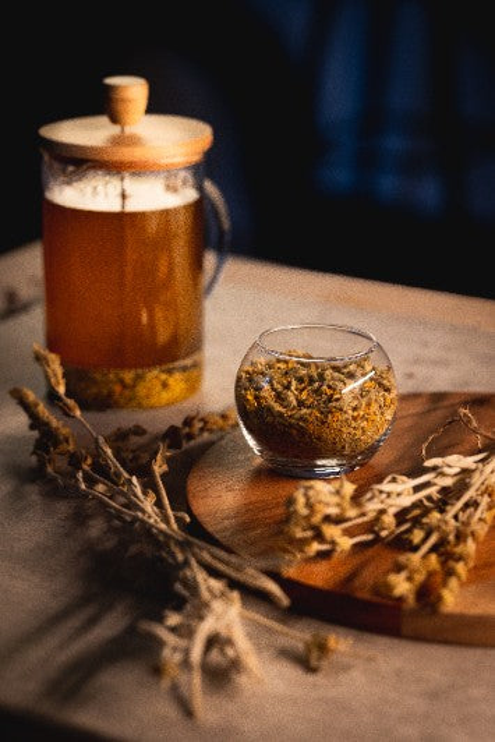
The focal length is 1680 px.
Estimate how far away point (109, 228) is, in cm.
91.8
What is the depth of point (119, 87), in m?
0.901
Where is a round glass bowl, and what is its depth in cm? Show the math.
Pixel: (315, 398)
Opposite edges: (236, 403), (396, 394)
Apparent size = sqrt((396 - 236)^2 + (403 - 394)^2) = 160 px
Physical size: about 7.9 cm
Distance from the camera = focal length * physical size / apparent size = 1680 * 7.9 / 160 = 83.0 cm
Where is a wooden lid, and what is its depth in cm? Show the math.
Pixel: (128, 133)
Opposite edges: (39, 130), (212, 137)
Apparent size = sqrt((212 - 39)^2 + (137 - 130)^2) = 173 px
Physical size: about 9.3 cm
Distance from the camera = focal length * physical size / apparent size = 1680 * 9.3 / 173 = 90.3 cm
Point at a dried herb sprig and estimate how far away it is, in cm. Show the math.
Pixel: (165, 541)
Opposite edges: (36, 346), (257, 672)
Apparent size = sqrt((257 - 36)^2 + (672 - 346)^2) = 394 px
Physical size: about 17.5 cm
Distance from the camera = focal length * physical size / apparent size = 1680 * 17.5 / 394 = 74.6 cm
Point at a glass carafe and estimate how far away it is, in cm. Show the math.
Pixel: (127, 253)
Opposite edges: (124, 80), (127, 406)
Apparent size = sqrt((127 - 124)^2 + (406 - 80)^2) = 326 px
Physical size: about 18.1 cm
Distance from the camera = focal length * physical size / apparent size = 1680 * 18.1 / 326 = 93.3 cm
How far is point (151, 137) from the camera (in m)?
0.910
